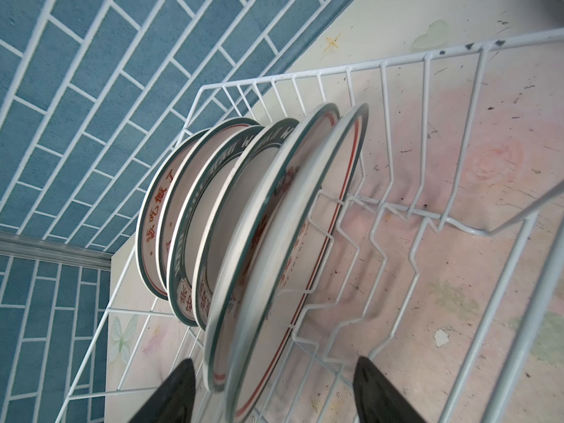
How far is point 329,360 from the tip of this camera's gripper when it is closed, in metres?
0.162

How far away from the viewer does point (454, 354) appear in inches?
7.10

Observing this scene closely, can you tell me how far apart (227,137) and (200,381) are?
0.983 feet

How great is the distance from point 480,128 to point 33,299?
769mm

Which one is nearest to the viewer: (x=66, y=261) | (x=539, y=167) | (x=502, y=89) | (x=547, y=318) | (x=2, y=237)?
(x=547, y=318)

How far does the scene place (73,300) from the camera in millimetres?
511

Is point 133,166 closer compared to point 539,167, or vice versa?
point 539,167

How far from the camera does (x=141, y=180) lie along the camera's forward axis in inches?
19.52

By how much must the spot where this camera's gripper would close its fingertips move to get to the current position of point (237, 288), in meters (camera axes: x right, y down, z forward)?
(-0.014, -0.028, 0.008)

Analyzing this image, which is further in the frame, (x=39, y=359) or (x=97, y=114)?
(x=39, y=359)

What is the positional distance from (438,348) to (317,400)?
0.388ft

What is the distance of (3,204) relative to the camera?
42.4cm

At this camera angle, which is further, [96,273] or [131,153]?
[96,273]

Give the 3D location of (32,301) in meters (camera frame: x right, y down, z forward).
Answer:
(-0.516, 0.172, 0.454)

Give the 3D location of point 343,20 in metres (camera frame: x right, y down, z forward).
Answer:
(0.088, -0.256, 0.371)

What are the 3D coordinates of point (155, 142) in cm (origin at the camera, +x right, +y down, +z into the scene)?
(-23.9, -12.0, 44.8)

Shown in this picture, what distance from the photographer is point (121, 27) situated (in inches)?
12.76

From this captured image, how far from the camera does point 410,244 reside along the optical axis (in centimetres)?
22.3

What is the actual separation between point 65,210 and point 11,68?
0.263 meters

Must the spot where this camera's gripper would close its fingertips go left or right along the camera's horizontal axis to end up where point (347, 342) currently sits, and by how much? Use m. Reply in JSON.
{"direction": "right", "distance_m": 0.067}

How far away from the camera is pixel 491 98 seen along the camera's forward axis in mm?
229

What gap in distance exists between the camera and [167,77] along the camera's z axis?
38.3 centimetres

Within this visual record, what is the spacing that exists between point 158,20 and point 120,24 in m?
0.048

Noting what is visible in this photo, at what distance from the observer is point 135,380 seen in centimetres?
38.0

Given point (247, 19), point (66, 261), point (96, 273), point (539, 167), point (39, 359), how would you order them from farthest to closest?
point (96, 273) > point (66, 261) > point (39, 359) > point (247, 19) > point (539, 167)

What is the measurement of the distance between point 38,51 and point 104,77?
0.227 ft

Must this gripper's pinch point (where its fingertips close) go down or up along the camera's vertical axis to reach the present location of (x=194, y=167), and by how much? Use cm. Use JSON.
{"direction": "up", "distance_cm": 8.9}
